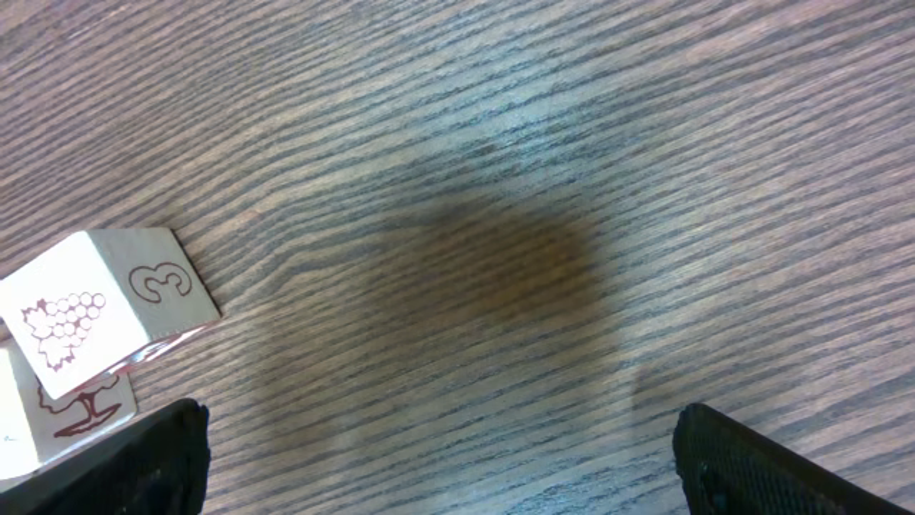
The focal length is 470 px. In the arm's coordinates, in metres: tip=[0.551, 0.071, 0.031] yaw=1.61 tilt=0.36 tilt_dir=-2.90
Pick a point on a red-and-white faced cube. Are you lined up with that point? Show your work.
Red-and-white faced cube: pixel (106, 301)
Going straight down, the gripper lands at: (462, 372)
Error right in the image ~ -0.081 m
Error up in the image ~ 0.023 m
Image right, in the arm's axes = (cos(yaw), sin(yaw)) = (cos(1.61), sin(1.61)) = (-0.039, 0.999)
Image up, in the arm's axes = (-sin(yaw), cos(yaw)) = (-0.999, -0.039)
Move = error right * image right + error up * image up = -0.081 * (-0.039, 0.999) + 0.023 * (-0.999, -0.039) = (-0.020, -0.082) m
Target = tip + move = (0.551, 0.071) + (-0.020, -0.082) = (0.531, -0.011) m
Distance to move = sqrt((-0.020)**2 + (-0.082)**2) = 0.084 m
Lined up (within 0.02 m)? 0.084 >= 0.02, so no
